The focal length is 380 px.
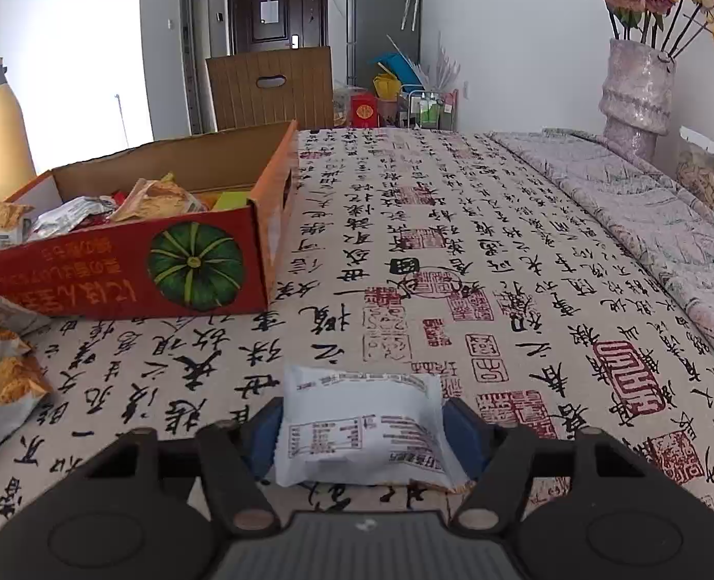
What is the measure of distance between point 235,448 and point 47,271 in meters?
0.208

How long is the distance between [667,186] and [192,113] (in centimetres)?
371.3

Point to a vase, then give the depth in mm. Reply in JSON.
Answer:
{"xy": [636, 94], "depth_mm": 430}

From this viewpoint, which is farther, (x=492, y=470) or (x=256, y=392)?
(x=256, y=392)

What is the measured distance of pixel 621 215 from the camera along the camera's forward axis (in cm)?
33.9

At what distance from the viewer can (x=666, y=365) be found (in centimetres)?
17.7

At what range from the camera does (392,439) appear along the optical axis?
0.379 feet

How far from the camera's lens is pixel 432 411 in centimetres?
12.9

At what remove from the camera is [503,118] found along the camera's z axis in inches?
51.58

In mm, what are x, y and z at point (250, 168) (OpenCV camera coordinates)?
(-114, -132, 389)

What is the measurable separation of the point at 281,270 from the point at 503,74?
4.661ft

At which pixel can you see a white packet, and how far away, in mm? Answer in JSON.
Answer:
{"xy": [361, 429], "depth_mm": 119}

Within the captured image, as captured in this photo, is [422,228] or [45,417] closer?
[45,417]

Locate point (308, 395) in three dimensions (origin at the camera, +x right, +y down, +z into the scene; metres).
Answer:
(-0.018, 0.038, 0.134)

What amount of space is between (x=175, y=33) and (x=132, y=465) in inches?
142.37

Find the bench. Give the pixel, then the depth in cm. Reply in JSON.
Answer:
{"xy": [520, 264], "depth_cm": 26.9}

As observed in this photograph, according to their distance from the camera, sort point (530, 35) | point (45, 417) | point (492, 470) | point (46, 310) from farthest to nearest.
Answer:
point (530, 35)
point (46, 310)
point (45, 417)
point (492, 470)

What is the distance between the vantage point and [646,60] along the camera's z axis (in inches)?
15.34

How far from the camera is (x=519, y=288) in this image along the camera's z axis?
24.4 cm

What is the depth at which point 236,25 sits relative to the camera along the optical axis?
3.674 metres
